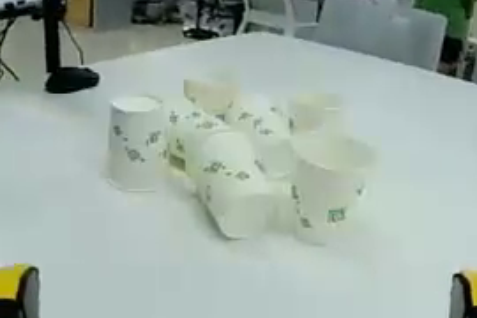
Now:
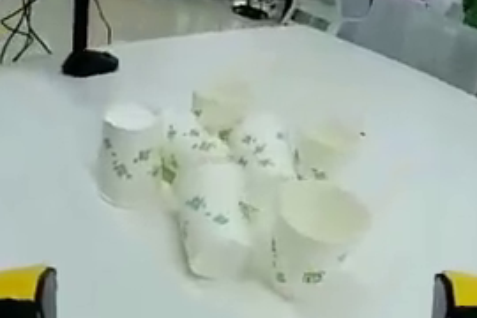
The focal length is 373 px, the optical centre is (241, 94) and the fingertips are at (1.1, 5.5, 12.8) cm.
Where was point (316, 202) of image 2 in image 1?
[329, 145]
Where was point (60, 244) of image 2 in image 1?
[83, 232]
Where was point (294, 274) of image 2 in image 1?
[318, 215]
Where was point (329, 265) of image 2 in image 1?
[350, 200]
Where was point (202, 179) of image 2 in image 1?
[215, 147]
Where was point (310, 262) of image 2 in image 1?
[332, 199]
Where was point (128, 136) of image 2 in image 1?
[138, 119]
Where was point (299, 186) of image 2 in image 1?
[308, 136]
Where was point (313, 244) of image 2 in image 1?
[334, 177]
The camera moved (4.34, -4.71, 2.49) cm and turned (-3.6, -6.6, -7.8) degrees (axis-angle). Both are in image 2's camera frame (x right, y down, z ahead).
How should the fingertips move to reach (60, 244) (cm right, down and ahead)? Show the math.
Match in image 1: (83, 232)
Lens distortion: too large to triangulate
Depth by eye ≈ 27.9 cm
Right of the camera ≈ -15.7 cm
Down from the camera ≈ 13.1 cm
From the fingertips = (right, down, depth) − fingertips = (-15.7, 13.1, 27.9) − (1.1, 5.5, 12.8) = (-16.8, 7.6, 15.1) cm
If I closed now, would that point be between the fingertips? no
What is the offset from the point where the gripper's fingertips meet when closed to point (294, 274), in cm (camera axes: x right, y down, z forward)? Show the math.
Match in image 1: (318, 215)
Lens distortion: too large to triangulate
Depth by eye ≈ 26.5 cm
Right of the camera ≈ 4.1 cm
Down from the camera ≈ 14.1 cm
From the fingertips = (right, down, depth) − fingertips = (4.1, 14.1, 26.5) − (1.1, 5.5, 12.8) = (3.0, 8.6, 13.7) cm
If I closed now, would that point be between the fingertips? no
